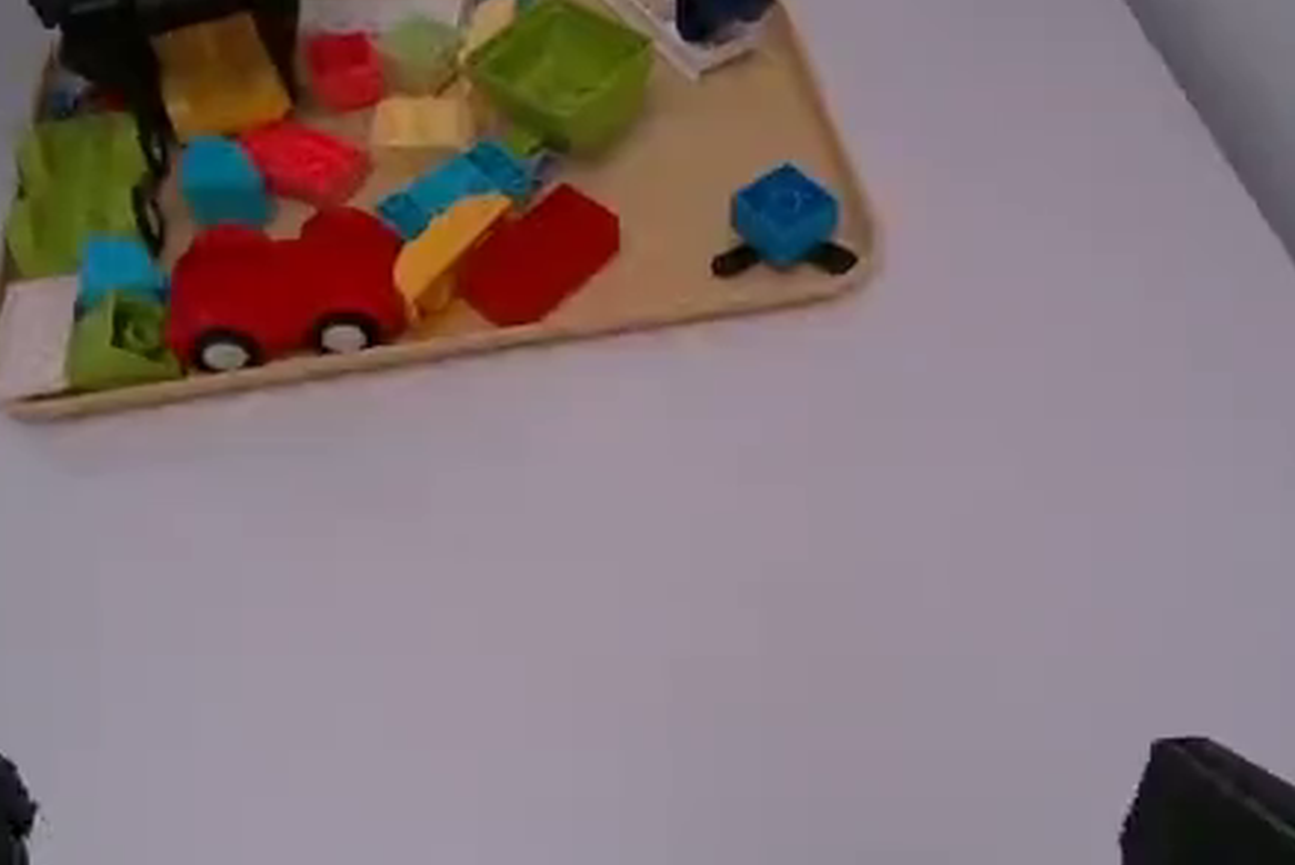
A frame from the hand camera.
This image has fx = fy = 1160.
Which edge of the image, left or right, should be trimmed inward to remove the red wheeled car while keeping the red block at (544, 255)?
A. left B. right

A

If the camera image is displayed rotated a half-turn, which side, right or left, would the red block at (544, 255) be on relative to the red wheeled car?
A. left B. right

A

